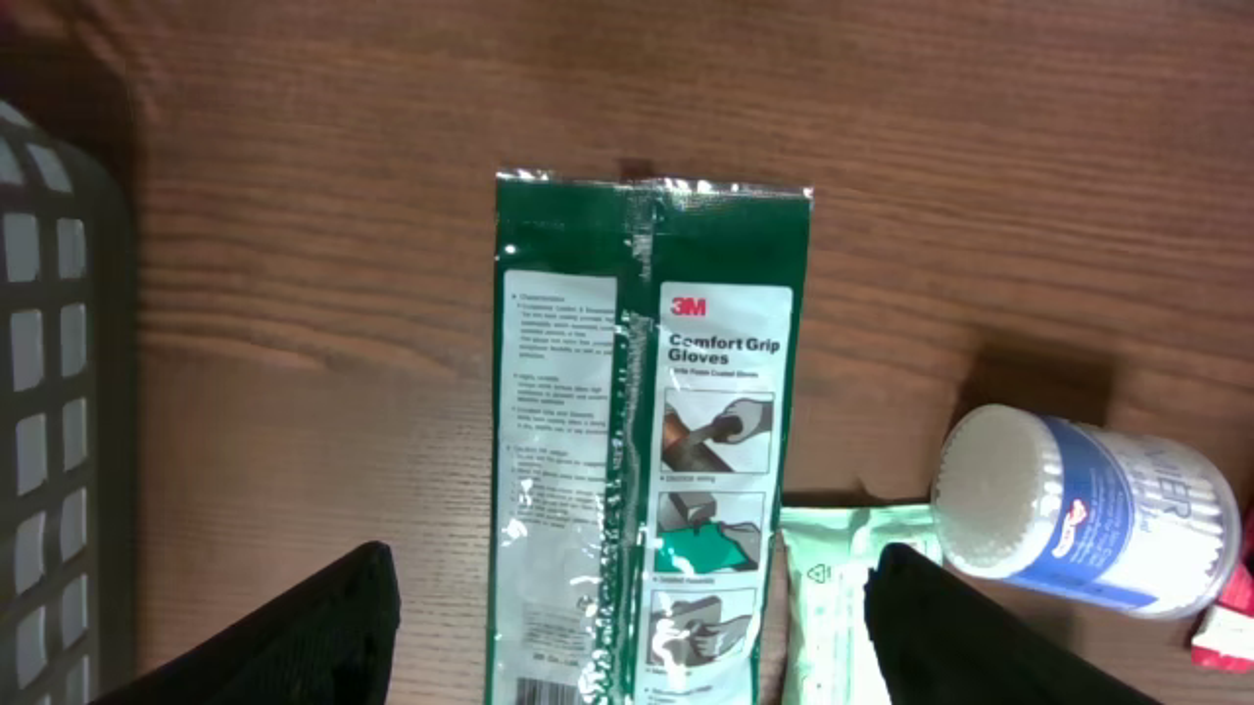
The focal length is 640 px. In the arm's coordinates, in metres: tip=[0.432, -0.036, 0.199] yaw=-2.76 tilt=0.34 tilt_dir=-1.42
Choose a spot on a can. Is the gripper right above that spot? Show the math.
Can: pixel (1086, 510)
Spot straight below the gripper: (596, 376)
Error right in the image ≈ 0.187 m
Error up in the image ≈ -0.044 m
Image right, in the arm's axes = (cos(yaw), sin(yaw)) = (cos(-2.76), sin(-2.76)) = (-0.928, -0.372)
Image up, in the arm's axes = (-sin(yaw), cos(yaw)) = (0.372, -0.928)
Move = error right · image right + error up · image up = 0.187 · (-0.928, -0.372) + (-0.044) · (0.372, -0.928) = (-0.190, -0.029) m
Goal = tip + move = (0.432, -0.036) + (-0.190, -0.029) = (0.242, -0.065) m
Distance to move = √((-0.190)² + (-0.029)²) = 0.192 m
Lined up (within 0.02 m)? 0.192 ≥ 0.02, so no
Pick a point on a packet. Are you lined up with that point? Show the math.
Packet: pixel (651, 267)
Spot straight below the gripper: (596, 376)
Error right in the image ≈ 0.024 m
Error up in the image ≈ 0.049 m
Image right, in the arm's axes = (cos(yaw), sin(yaw)) = (cos(-2.76), sin(-2.76)) = (-0.928, -0.372)
Image up, in the arm's axes = (-sin(yaw), cos(yaw)) = (0.372, -0.928)
Move = error right · image right + error up · image up = 0.024 · (-0.928, -0.372) + 0.049 · (0.372, -0.928) = (-0.004, -0.054) m
Goal = tip + move = (0.432, -0.036) + (-0.004, -0.054) = (0.428, -0.090) m
Distance to move = √((-0.004)² + (-0.054)²) = 0.054 m
Lined up (within 0.02 m)? 0.054 ≥ 0.02, so no
